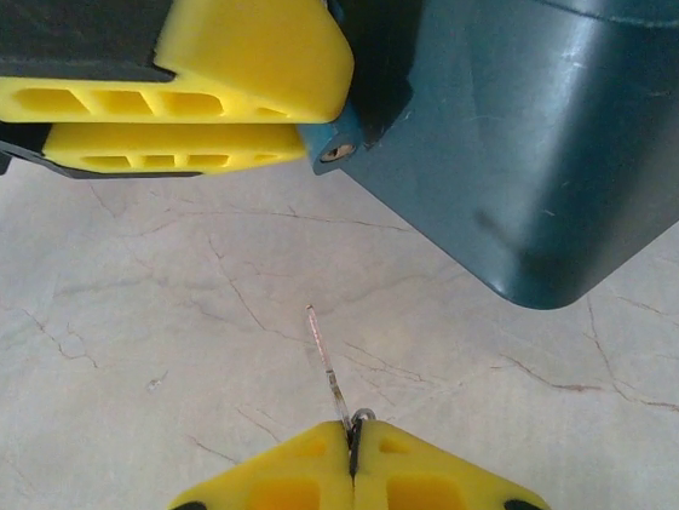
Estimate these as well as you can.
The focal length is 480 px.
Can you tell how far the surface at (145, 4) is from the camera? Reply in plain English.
Looking through the camera, the surface at (145, 4) is about 0.071 m away.
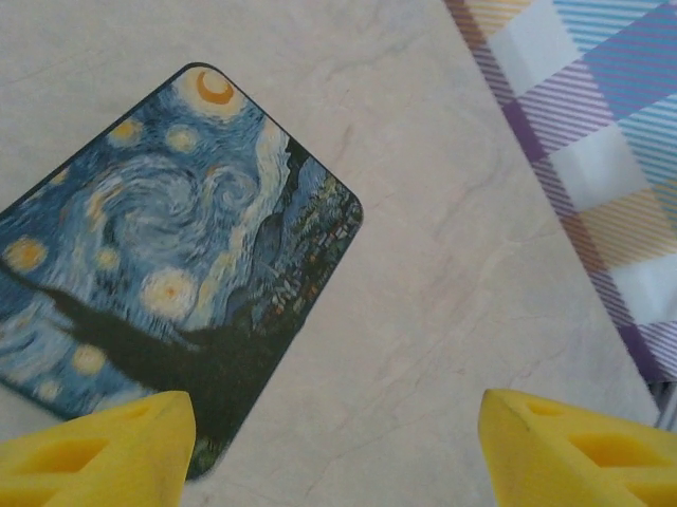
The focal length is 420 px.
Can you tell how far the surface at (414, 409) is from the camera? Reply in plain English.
Looking through the camera, the surface at (414, 409) is about 0.324 m away.
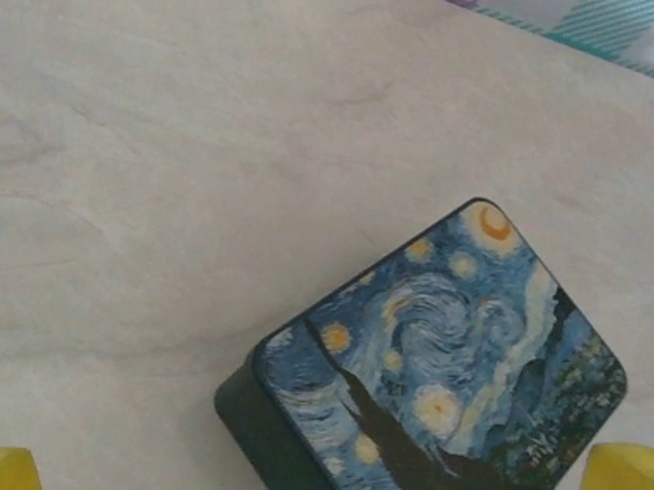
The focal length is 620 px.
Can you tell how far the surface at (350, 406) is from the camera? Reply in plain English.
Looking through the camera, the surface at (350, 406) is about 0.252 m away.
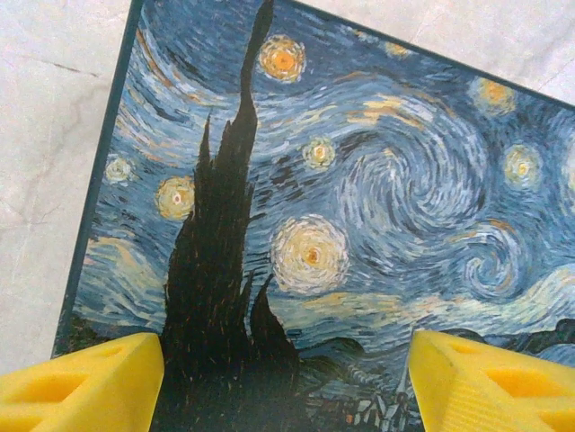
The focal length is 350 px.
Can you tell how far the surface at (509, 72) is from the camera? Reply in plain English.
Looking through the camera, the surface at (509, 72) is about 0.198 m away.
